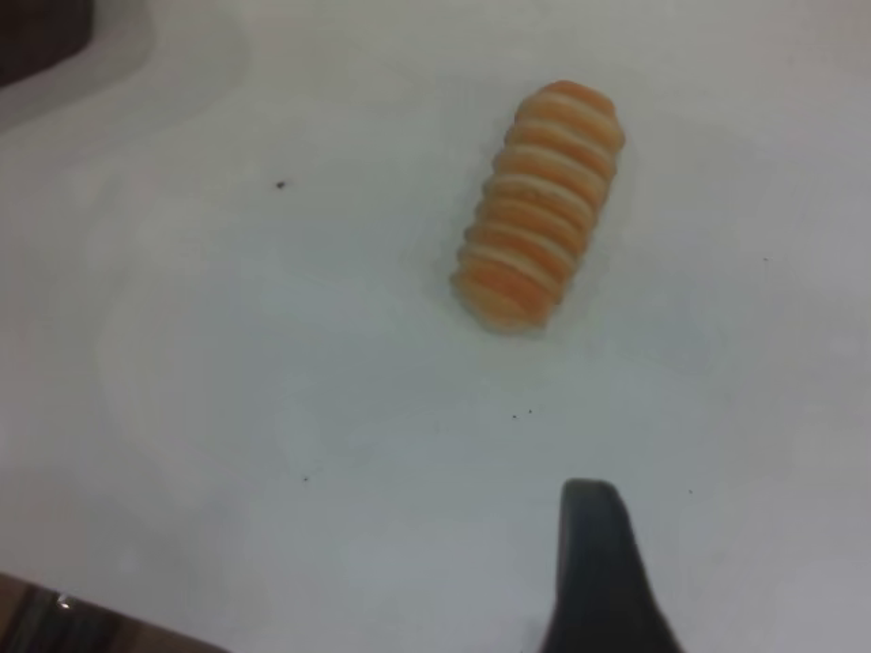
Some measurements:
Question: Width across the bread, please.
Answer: 62 millimetres.

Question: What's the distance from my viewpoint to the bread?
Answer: 423 millimetres.

